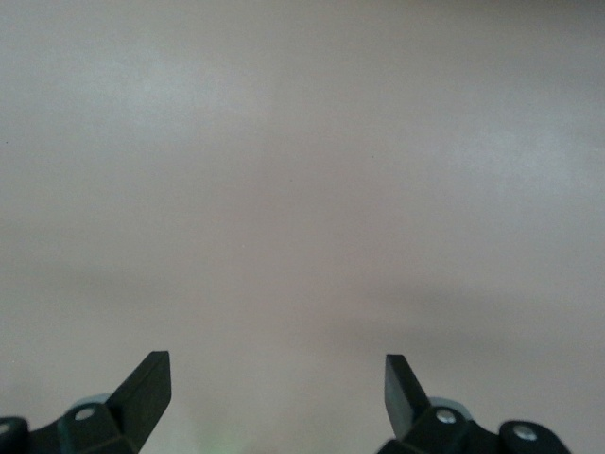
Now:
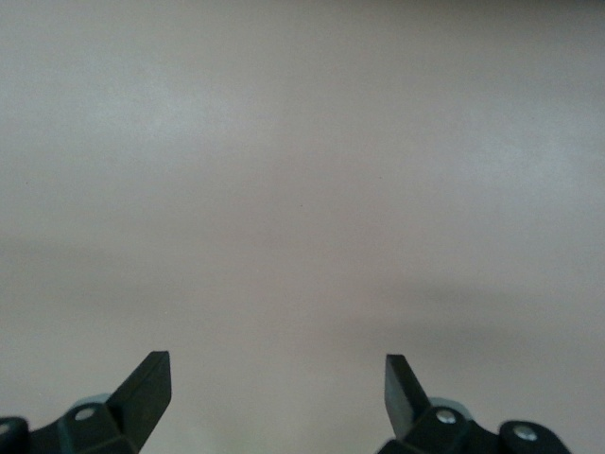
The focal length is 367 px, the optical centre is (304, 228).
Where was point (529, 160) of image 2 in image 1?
[523, 147]
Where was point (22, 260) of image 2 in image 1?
[1, 226]
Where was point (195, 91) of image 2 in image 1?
[187, 59]
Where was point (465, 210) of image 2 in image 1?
[457, 195]
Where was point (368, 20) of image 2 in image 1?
out of view
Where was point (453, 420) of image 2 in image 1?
on the gripper
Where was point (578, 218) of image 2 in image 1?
[568, 208]
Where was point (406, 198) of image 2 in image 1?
[398, 179]
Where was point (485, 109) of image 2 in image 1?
[482, 92]
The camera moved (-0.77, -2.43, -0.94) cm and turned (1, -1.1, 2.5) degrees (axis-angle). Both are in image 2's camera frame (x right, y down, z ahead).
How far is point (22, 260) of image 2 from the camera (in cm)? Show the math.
In image 1: (1, 226)
Lens distortion: small
With the camera's turn undone = (1, 226) rotated by (-1, 1.1, -2.5) degrees = (13, 245)
Shift in y = 245 - 260 = -15 px
Pixels from centre = 245 - 228 = 17 px
Depth = (focal length × move down - pixels from centre × move ahead) / shift = (367 × (-2.43) - 17 × (-0.94)) / (-15) = (-891.81 - (-15.98)) / (-15) = -875.83 / (-15) = 58.4 cm
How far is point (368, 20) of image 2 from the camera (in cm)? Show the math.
In image 1: out of view, so can't triangulate
Estimated depth ≈ 53.0 cm
